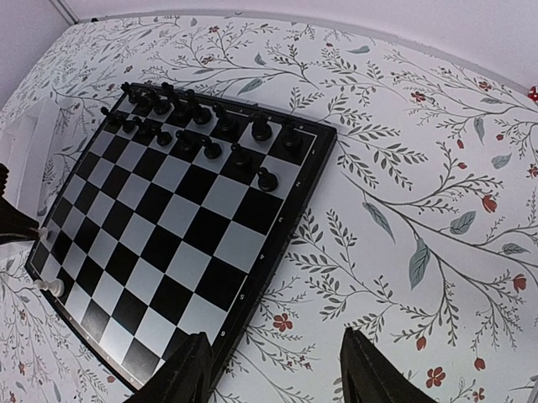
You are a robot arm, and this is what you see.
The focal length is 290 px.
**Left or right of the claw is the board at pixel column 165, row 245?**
left

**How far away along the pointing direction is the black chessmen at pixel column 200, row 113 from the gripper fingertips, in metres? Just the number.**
0.210

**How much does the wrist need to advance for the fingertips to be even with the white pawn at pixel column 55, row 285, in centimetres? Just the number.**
10.7

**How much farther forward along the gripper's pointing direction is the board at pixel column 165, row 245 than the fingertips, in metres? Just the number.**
0.129

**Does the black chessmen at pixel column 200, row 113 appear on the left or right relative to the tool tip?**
left

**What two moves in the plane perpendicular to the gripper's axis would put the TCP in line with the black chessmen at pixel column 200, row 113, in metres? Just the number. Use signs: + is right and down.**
-0.067, -0.051

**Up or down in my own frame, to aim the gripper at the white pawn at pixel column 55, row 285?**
down

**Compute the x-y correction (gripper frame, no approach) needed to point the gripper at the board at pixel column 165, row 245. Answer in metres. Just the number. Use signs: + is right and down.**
-0.089, 0.045

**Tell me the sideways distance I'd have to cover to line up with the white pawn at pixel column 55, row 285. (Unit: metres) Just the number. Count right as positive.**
-0.221

